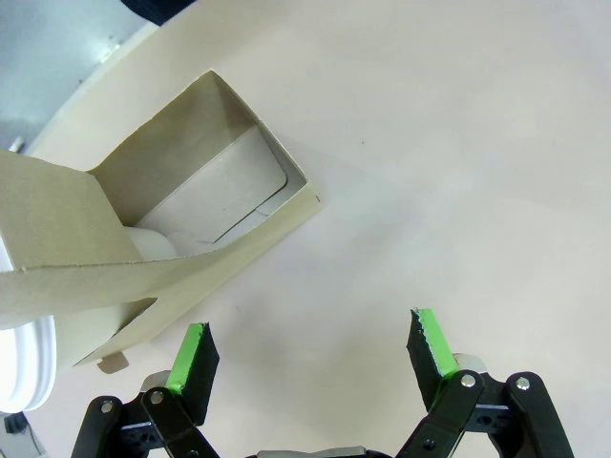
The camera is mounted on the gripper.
- I'd like the distance from the camera to the carrier at x=191, y=210.
- 10.3 inches
- Could you estimate how far pixel x=465, y=183 is from the camera?
- 9.2 inches
- Let me know the depth of pixel x=8, y=222.
- 3.1 inches
